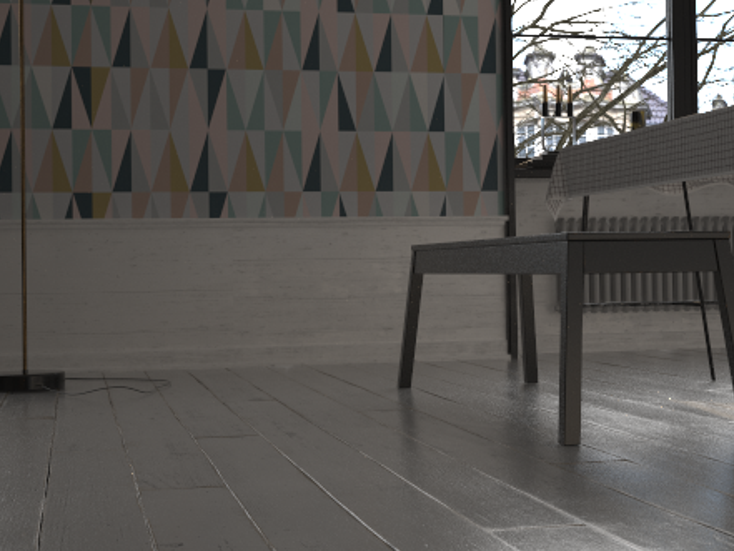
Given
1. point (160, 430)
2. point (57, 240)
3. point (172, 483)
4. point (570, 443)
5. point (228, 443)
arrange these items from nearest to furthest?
point (172, 483) < point (570, 443) < point (228, 443) < point (160, 430) < point (57, 240)

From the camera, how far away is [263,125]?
5.95 m

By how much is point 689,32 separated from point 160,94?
238 centimetres

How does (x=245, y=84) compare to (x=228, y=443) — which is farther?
(x=245, y=84)

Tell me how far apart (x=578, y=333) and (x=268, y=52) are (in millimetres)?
3091

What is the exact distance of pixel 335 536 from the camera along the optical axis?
2155 millimetres

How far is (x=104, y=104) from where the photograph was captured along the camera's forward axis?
5.83 metres

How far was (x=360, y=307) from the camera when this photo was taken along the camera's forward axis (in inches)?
237

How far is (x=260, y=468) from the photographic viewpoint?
2.91 metres

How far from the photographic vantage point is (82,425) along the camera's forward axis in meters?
3.82

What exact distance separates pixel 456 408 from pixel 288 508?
163cm

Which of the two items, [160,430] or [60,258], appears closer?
[160,430]

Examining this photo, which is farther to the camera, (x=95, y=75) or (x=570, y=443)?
(x=95, y=75)

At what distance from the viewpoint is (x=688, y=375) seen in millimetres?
5014

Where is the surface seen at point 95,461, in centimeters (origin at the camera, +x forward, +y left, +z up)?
(305, 55, -38)

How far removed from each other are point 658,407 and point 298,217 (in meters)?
2.38

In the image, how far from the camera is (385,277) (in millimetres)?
6043

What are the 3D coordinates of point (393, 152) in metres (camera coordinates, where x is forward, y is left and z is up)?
(6.06, -0.11, 0.51)

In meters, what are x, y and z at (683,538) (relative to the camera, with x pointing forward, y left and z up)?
(2.05, -0.44, -0.37)

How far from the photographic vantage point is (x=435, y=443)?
323cm

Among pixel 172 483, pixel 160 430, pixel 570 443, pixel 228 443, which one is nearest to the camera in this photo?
pixel 172 483

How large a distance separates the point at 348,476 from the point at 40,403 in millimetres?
1936

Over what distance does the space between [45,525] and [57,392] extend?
249 centimetres
